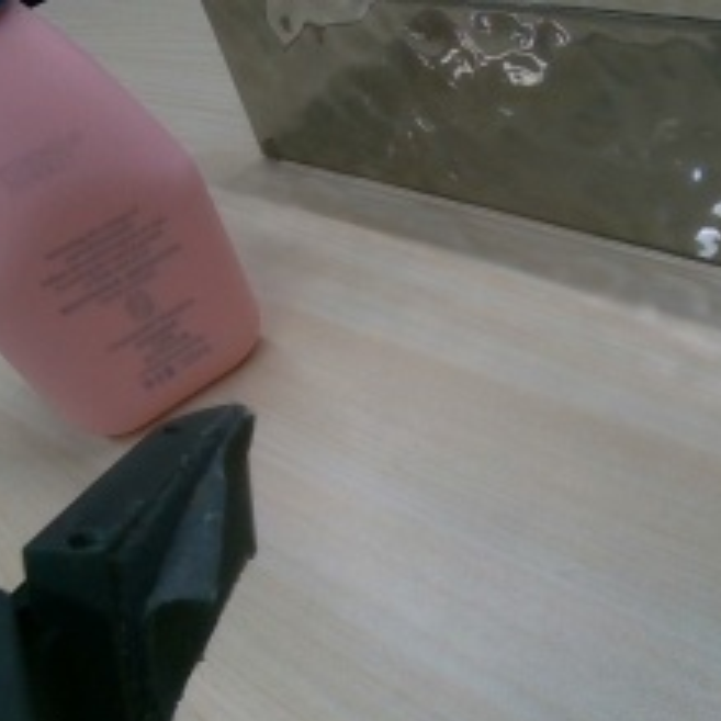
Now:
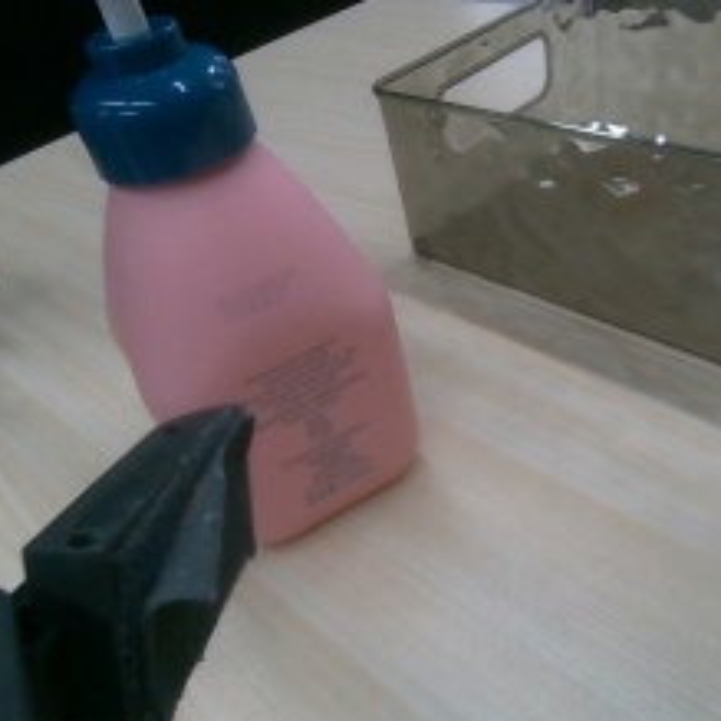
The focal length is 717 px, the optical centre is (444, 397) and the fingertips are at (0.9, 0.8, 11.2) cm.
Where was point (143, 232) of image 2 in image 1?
out of view
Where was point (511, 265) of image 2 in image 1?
[355, 153]
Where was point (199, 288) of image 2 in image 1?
out of view
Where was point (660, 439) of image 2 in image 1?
[498, 298]
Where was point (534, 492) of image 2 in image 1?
[377, 358]
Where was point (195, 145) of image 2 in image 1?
out of view
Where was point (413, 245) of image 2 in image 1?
[261, 148]
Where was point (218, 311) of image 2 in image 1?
out of view
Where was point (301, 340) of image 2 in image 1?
[100, 211]
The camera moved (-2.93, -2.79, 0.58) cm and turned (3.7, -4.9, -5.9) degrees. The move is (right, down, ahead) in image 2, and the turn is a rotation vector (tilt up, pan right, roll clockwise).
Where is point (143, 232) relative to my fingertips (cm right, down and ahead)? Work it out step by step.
Match in image 1: out of view, so can't triangulate
Depth ≈ 16.3 cm
Right of the camera = (x − centre x) × depth ÷ focal length = (143 − 444) × 16.3 ÷ 717 = -6.8 cm
Down from the camera = (y − centre y) × depth ÷ focal length = (232 − 397) × 16.3 ÷ 717 = -3.8 cm
Offset = (right, down, depth) − fingertips = (-6.8, -3.8, 16.3) − (0.9, 0.8, 11.2) = (-7.7, -4.6, 5.1) cm
Between the fingers? no
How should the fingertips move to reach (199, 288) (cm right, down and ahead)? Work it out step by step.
Match in image 1: out of view, so can't triangulate
Depth ≈ 16.5 cm
Right of the camera = (x − centre x) × depth ÷ focal length = (199 − 444) × 16.5 ÷ 717 = -5.6 cm
Down from the camera = (y − centre y) × depth ÷ focal length = (288 − 397) × 16.5 ÷ 717 = -2.5 cm
Offset = (right, down, depth) − fingertips = (-5.6, -2.5, 16.5) − (0.9, 0.8, 11.2) = (-6.5, -3.3, 5.3) cm
Between the fingers? no
